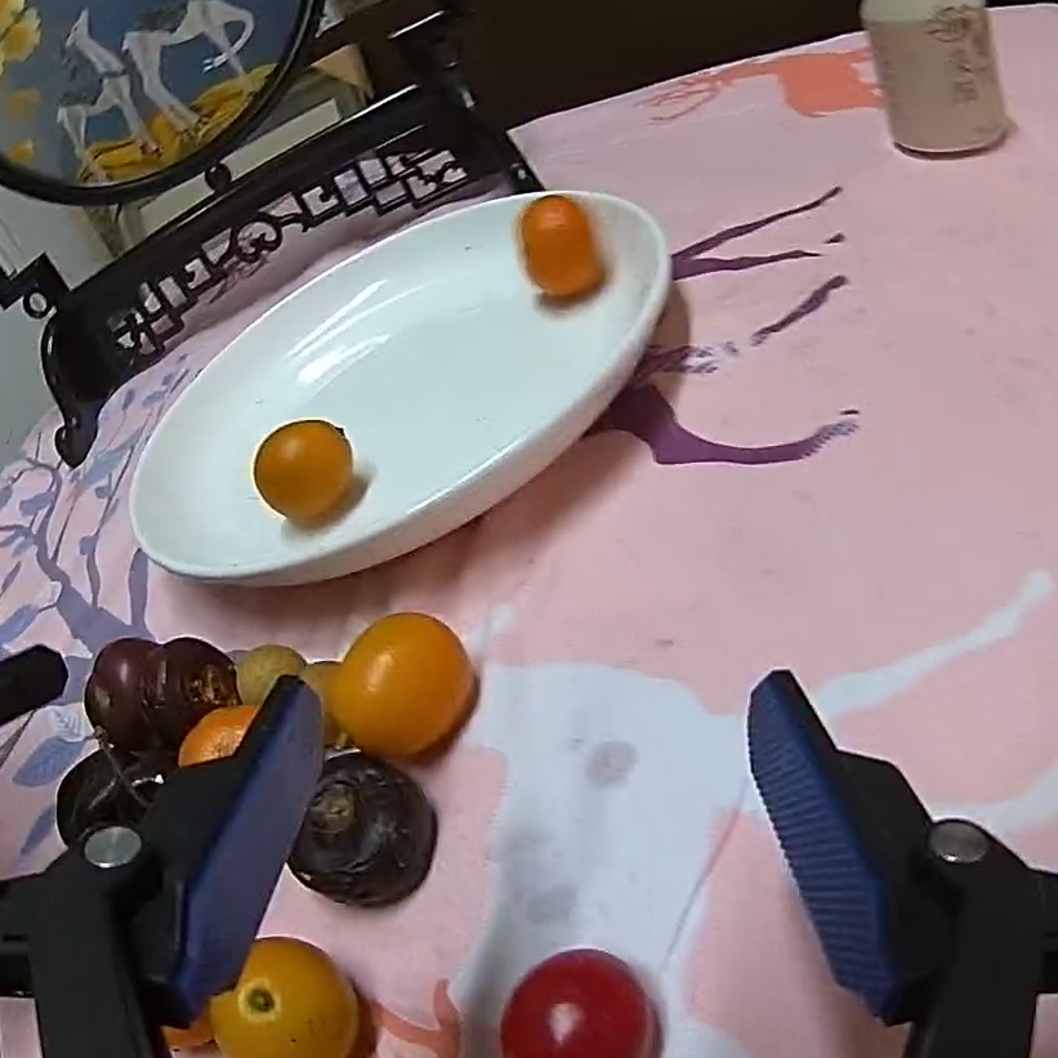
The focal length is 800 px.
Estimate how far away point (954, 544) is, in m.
0.186
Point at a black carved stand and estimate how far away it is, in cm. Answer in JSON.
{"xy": [419, 146], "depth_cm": 51.3}
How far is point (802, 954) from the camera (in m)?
0.132
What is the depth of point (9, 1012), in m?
0.181
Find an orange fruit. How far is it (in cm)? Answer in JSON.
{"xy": [405, 675], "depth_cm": 19.6}
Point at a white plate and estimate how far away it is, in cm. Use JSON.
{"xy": [425, 343], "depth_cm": 38.0}
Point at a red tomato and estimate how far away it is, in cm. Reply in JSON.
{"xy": [576, 1025], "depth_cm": 11.8}
